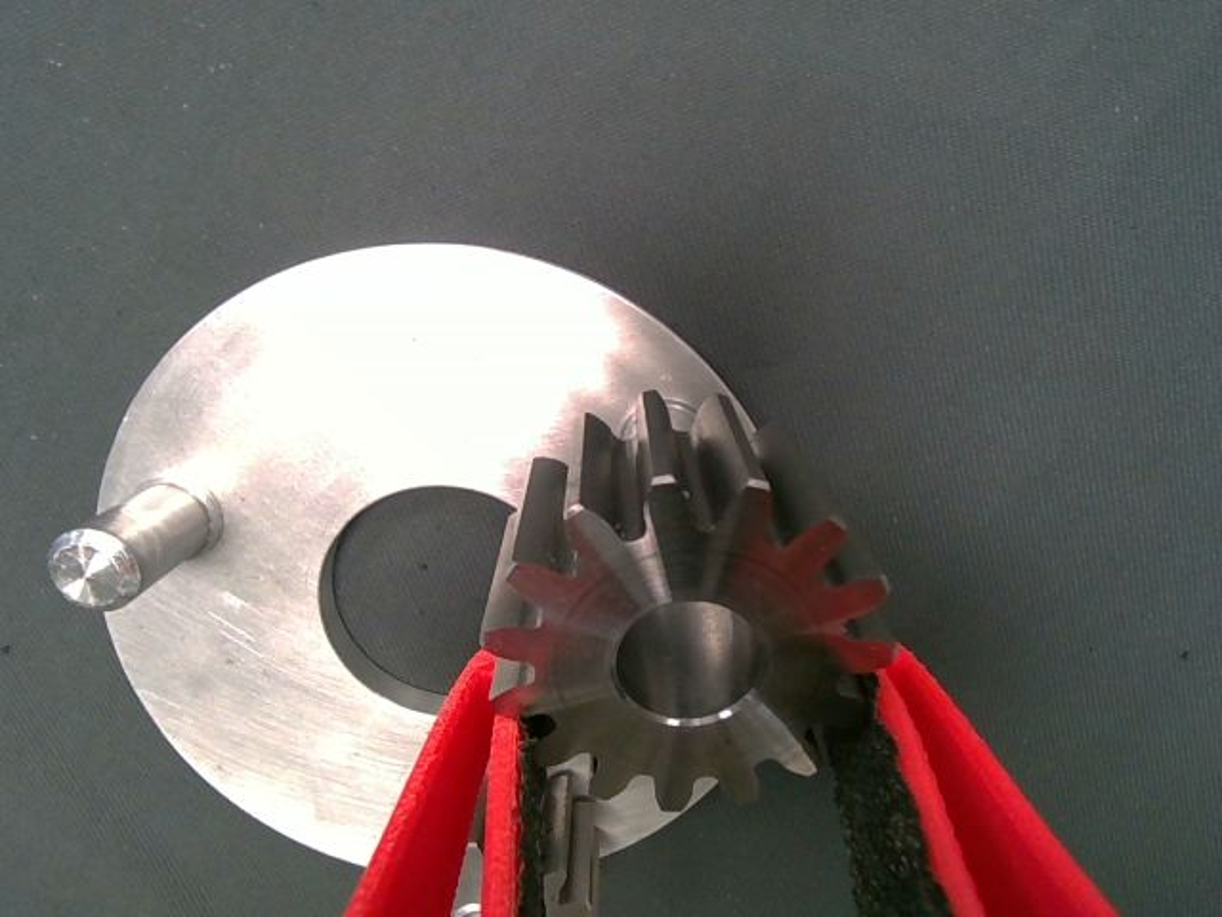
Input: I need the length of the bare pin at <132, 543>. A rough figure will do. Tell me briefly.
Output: I'd say 0.03 meters.
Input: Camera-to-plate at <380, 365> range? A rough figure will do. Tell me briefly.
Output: Close to 0.13 meters.
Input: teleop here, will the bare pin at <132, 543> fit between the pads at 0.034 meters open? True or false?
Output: True.
